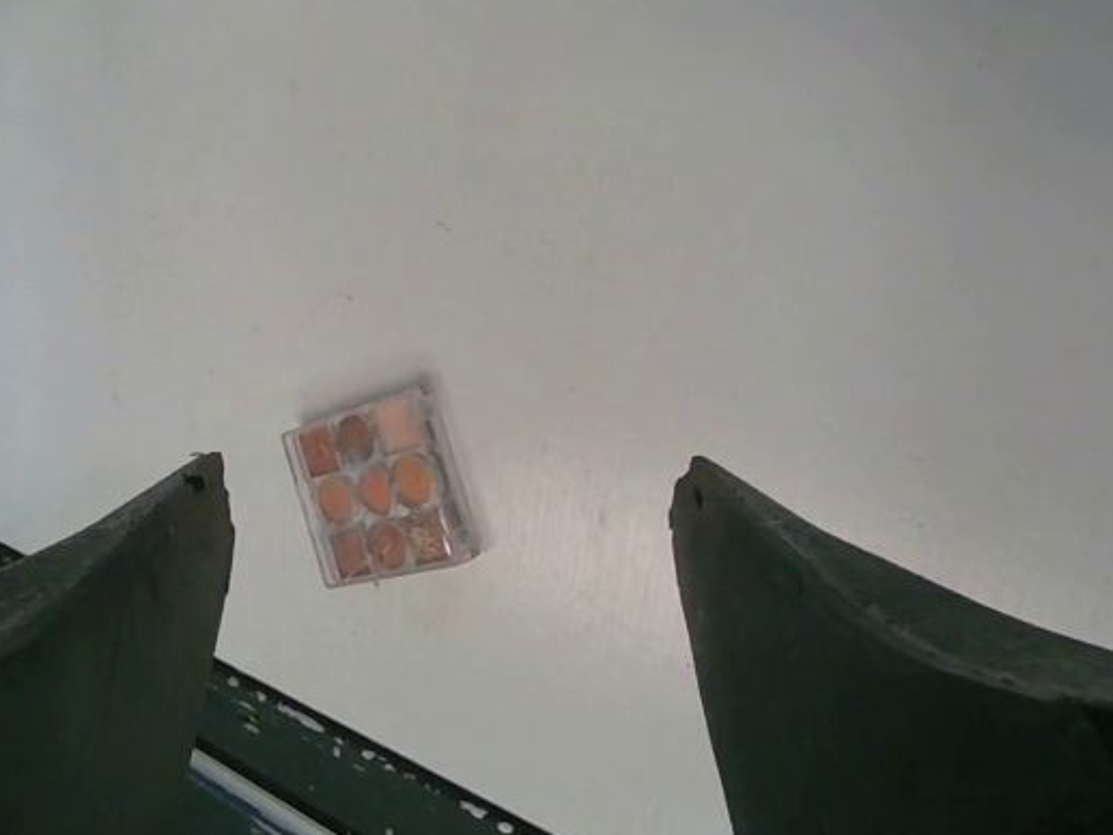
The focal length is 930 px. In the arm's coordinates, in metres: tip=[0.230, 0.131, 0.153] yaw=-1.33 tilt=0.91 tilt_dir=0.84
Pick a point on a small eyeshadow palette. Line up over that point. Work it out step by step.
Small eyeshadow palette: pixel (369, 457)
Spot straight below the gripper: (755, 350)
Gap right in the image ≈ -0.141 m
Gap up in the image ≈ -0.054 m
Image right, in the arm's axes = (cos(yaw), sin(yaw)) = (cos(-1.33), sin(-1.33)) = (0.238, -0.971)
Image up, in the arm's axes = (-sin(yaw), cos(yaw)) = (0.971, 0.238)
Move = gap right * image right + gap up * image up = -0.141 * (0.238, -0.971) + (-0.054) * (0.971, 0.238) = (-0.086, 0.124) m
Goal = tip + move = (0.230, 0.131) + (-0.086, 0.124) = (0.144, 0.255) m
Length of the move = sqrt((-0.086)^2 + 0.124^2) = 0.151 m
Lined up to begin with (within 0.02 m)? 0.151 >= 0.02, so no
